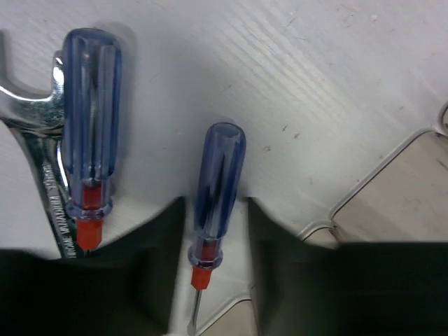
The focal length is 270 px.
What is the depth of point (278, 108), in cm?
12.8
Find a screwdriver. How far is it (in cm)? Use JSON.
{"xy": [91, 50], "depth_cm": 9.7}
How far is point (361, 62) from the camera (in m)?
0.122
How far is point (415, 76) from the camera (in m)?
0.127
